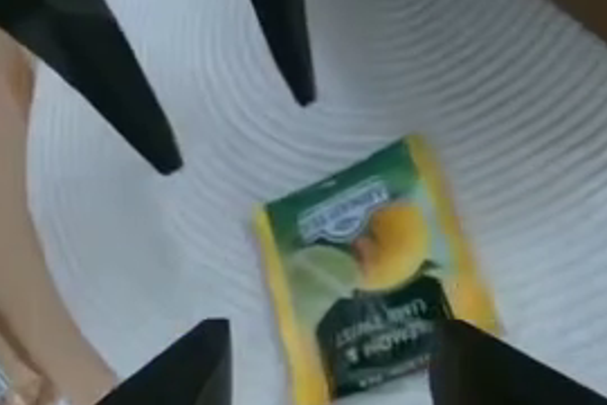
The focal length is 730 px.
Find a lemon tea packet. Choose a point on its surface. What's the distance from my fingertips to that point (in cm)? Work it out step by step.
Where the fingertips would meet: pixel (346, 347), depth ≈ 10.9 cm
Lemon tea packet: pixel (374, 275), depth ≈ 23.0 cm
Forward = object depth − fingertip depth = 23.0 − 10.9 = 12.1 cm
Right of the fingertips ≈ 2.1 cm
Down from the fingertips ≈ -0.2 cm
Distance = √(forward² + right² + down²) = √(12.1² + 2.1² + (-0.2)²) = 12.3 cm
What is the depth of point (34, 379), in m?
0.288
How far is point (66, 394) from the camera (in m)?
0.278
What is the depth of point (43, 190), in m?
0.330
